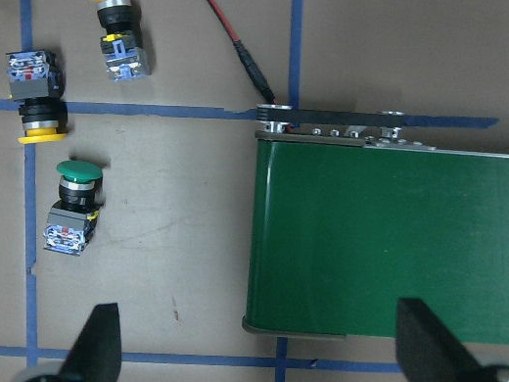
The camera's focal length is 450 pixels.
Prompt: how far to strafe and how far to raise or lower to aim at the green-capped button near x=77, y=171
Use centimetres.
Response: 13.5 centimetres to the left, then 1.2 centimetres up.

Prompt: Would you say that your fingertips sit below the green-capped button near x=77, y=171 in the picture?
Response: Yes.

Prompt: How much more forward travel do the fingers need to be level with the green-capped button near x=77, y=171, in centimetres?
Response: 22.9 centimetres.

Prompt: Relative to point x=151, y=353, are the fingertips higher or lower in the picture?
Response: Higher.

